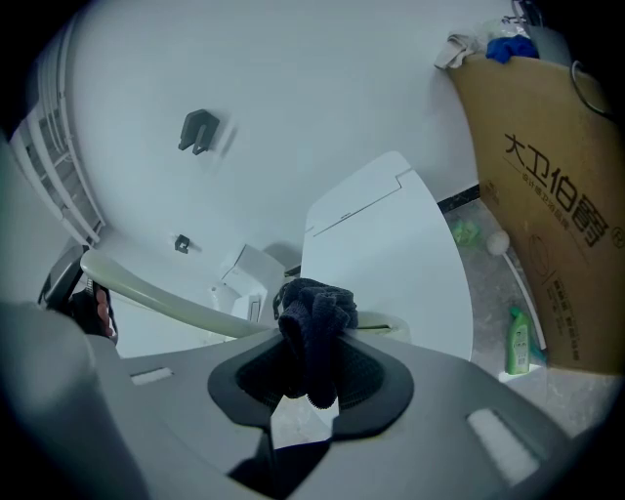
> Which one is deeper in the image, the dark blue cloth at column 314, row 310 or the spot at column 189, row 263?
From the camera's viewpoint, the farther of the spot at column 189, row 263 and the dark blue cloth at column 314, row 310 is the spot at column 189, row 263.
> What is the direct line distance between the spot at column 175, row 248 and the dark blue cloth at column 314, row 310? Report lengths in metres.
In the real scene, the spot at column 175, row 248 and the dark blue cloth at column 314, row 310 are separated by 1.703 m, point to point.
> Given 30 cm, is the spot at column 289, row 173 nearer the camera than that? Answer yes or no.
No.
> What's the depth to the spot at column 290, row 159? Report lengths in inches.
The distance from the camera to the spot at column 290, row 159 is 22.1 in.
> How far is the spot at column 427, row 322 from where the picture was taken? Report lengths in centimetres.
In camera coordinates, the spot at column 427, row 322 has a depth of 17.3 cm.
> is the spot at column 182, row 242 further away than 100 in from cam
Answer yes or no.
No.
